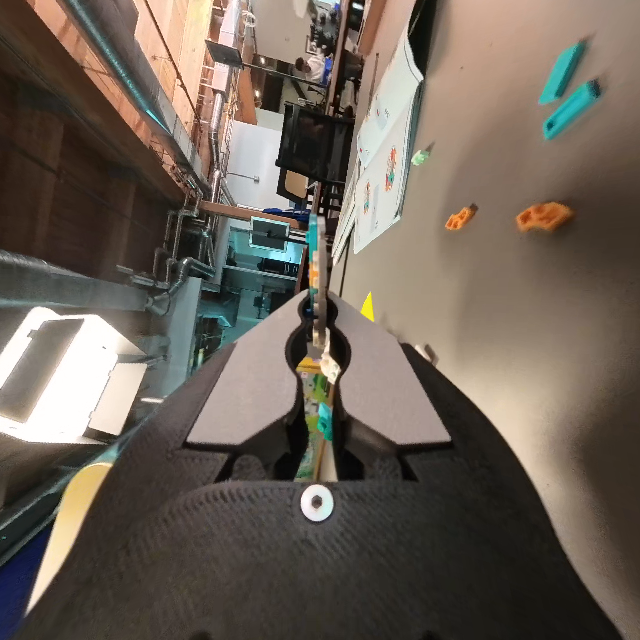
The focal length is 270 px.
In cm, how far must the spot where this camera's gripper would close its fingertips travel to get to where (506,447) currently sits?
10.9

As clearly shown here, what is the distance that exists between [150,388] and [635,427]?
5.927 metres

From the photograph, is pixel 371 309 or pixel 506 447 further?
pixel 371 309

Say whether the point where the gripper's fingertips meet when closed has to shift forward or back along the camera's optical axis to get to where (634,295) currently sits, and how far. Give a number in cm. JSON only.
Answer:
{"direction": "back", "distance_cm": 8.1}

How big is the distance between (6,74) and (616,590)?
4196mm

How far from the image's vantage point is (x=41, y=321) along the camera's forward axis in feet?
1.556

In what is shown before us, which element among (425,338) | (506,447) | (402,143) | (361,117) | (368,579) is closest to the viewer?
(368,579)

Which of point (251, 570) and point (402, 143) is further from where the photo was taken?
point (402, 143)

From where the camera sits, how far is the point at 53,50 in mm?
2136

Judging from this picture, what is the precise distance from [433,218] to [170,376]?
5.663 meters

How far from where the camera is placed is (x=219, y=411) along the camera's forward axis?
0.235 ft

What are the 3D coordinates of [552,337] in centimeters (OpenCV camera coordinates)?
(7.9, 0.6, 9.1)

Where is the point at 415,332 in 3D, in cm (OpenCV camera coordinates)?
(6.7, 0.9, 18.7)

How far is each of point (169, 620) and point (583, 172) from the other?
15.2cm

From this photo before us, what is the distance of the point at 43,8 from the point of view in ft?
8.025

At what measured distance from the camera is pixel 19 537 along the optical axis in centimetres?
131.8

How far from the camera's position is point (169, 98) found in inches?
167.93

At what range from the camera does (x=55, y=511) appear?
57.15 inches

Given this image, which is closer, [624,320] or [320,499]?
[320,499]

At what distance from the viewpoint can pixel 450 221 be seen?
0.161 meters

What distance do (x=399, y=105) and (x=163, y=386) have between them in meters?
5.721

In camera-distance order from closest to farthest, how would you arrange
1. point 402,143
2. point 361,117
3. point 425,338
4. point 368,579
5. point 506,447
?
1. point 368,579
2. point 506,447
3. point 425,338
4. point 402,143
5. point 361,117

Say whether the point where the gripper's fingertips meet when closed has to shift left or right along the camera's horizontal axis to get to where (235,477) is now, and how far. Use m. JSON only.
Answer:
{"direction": "left", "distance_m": 0.019}

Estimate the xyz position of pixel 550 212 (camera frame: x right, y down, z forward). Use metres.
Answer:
(0.083, -0.039, 0.097)

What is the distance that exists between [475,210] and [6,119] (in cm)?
401.8

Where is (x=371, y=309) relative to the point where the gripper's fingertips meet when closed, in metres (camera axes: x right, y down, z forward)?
(0.056, 0.004, 0.139)

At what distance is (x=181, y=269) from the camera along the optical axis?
15.369 ft
